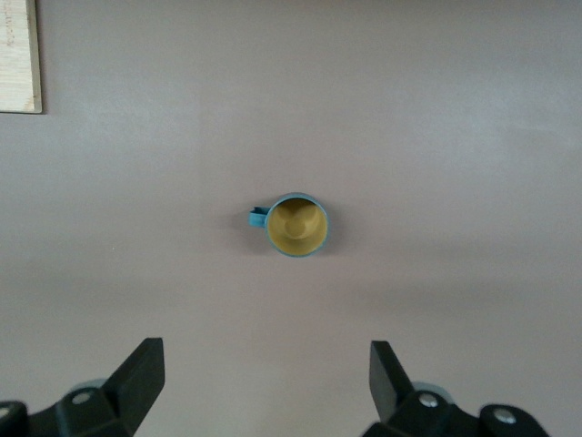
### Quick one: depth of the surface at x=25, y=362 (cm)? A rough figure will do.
approximately 58 centimetres

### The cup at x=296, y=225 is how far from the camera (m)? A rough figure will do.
approximately 0.54 metres

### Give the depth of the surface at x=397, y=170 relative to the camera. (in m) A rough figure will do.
approximately 0.53 metres

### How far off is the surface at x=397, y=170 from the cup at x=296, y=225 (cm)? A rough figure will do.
approximately 18 centimetres

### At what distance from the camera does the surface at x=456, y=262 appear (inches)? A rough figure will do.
approximately 22 inches

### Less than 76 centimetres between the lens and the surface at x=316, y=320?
yes

